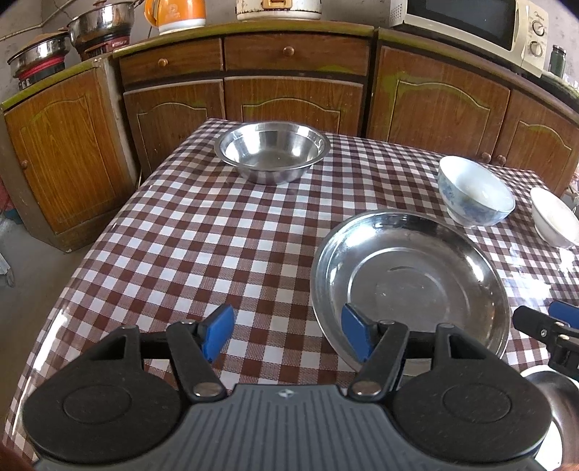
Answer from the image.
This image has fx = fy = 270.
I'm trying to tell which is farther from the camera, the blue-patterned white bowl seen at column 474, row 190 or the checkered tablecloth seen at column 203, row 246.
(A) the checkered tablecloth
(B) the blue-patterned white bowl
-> (B)
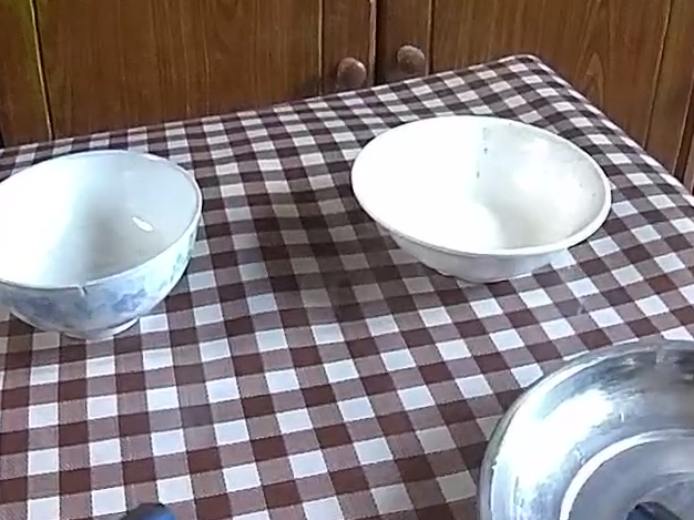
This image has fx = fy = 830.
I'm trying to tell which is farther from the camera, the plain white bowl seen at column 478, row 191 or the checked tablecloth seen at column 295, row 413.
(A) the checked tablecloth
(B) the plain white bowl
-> (B)
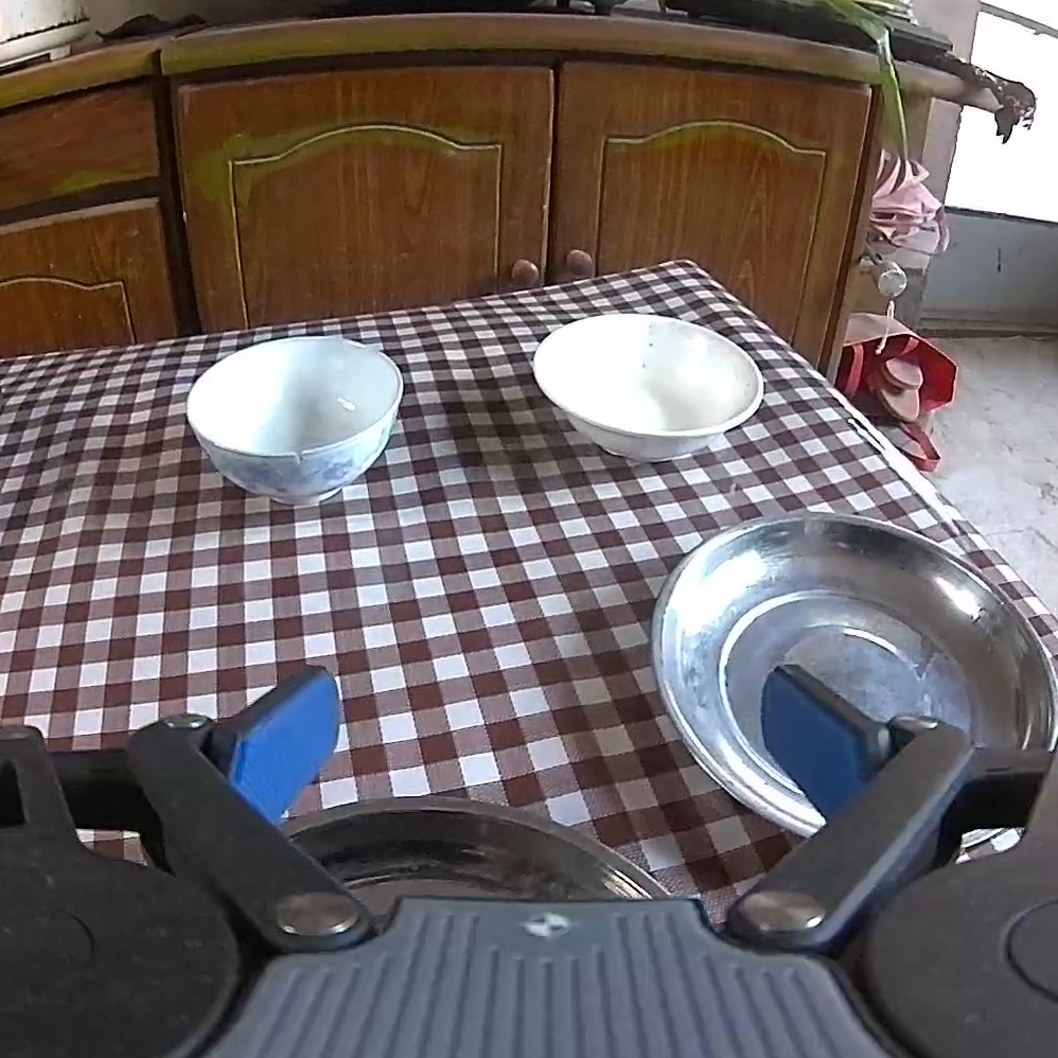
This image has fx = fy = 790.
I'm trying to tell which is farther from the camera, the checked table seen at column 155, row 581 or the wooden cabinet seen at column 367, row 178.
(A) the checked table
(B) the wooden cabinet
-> (B)
